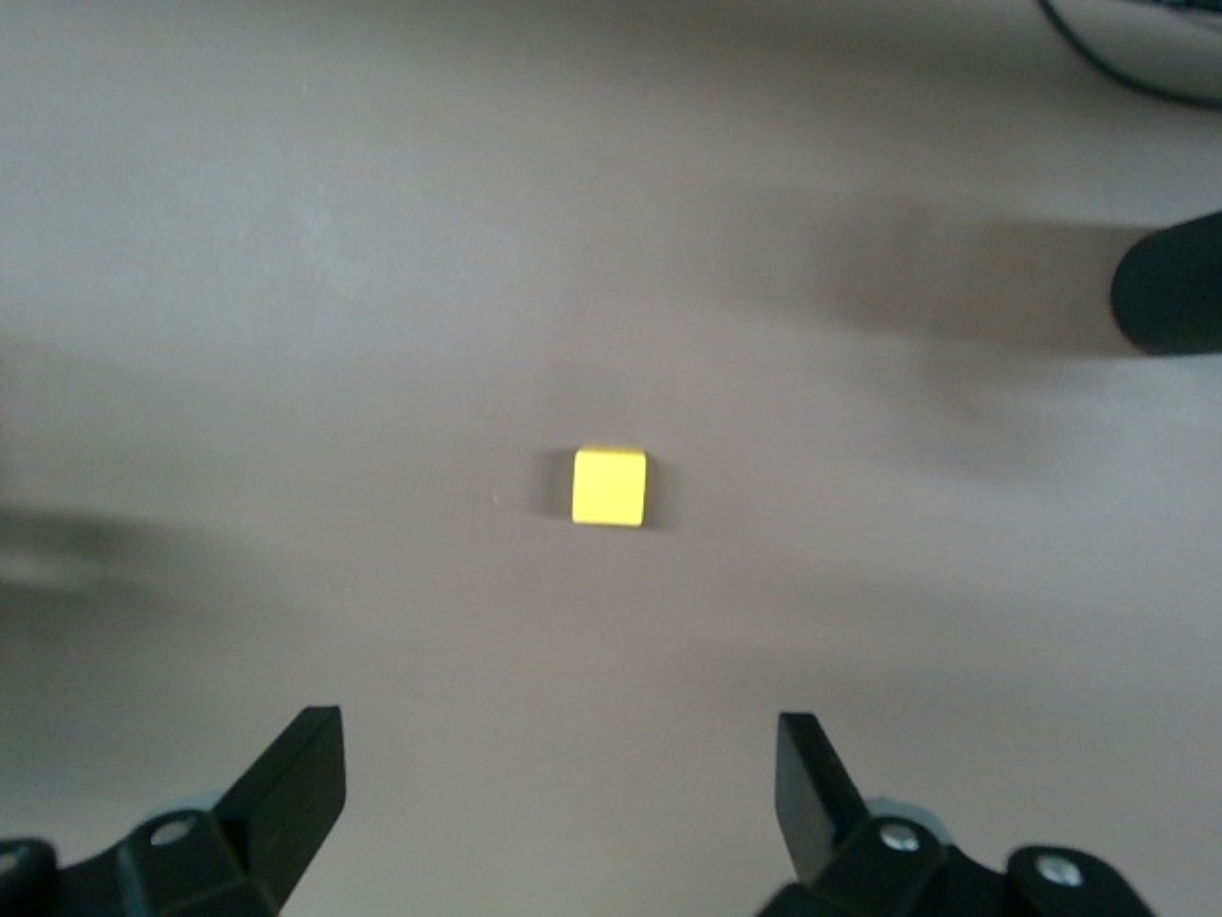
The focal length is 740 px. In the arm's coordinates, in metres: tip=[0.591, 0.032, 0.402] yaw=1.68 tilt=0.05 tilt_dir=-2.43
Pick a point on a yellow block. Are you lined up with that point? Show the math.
Yellow block: pixel (608, 476)
Spot straight below the gripper: (610, 507)
Error right in the image ~ -0.001 m
Error up in the image ~ 0.022 m
Image right, in the arm's axes = (cos(yaw), sin(yaw)) = (cos(1.68), sin(1.68)) = (-0.109, 0.994)
Image up, in the arm's axes = (-sin(yaw), cos(yaw)) = (-0.994, -0.109)
Move = error right * image right + error up * image up = -0.001 * (-0.109, 0.994) + 0.022 * (-0.994, -0.109) = (-0.022, -0.003) m
New position = tip + move = (0.591, 0.032) + (-0.022, -0.003) = (0.569, 0.029) m
Length of the move = sqrt((-0.022)**2 + (-0.003)**2) = 0.022 m
Lined up (within 0.02 m)? 0.022 >= 0.02, so no
